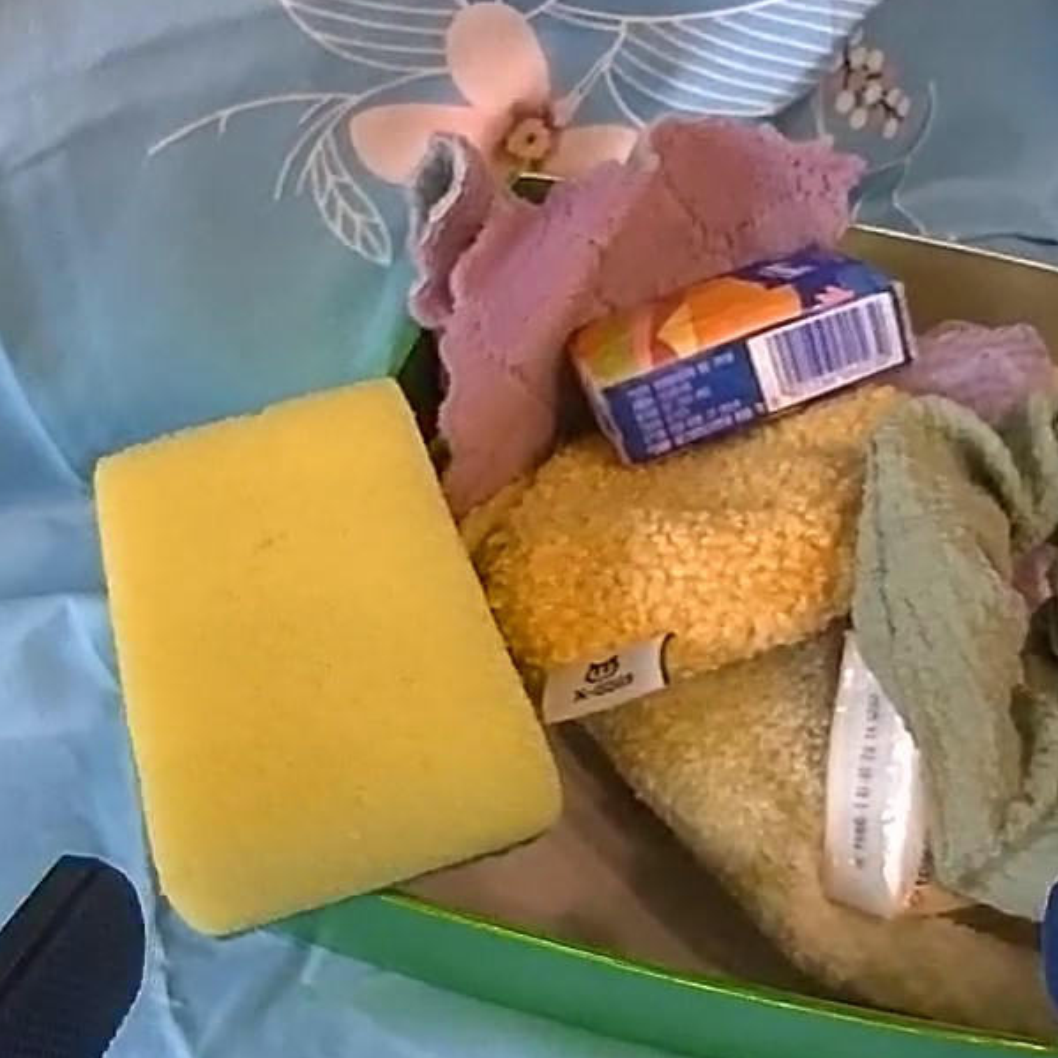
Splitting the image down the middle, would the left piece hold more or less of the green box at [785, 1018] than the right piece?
less
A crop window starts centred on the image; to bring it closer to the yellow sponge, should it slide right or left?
left
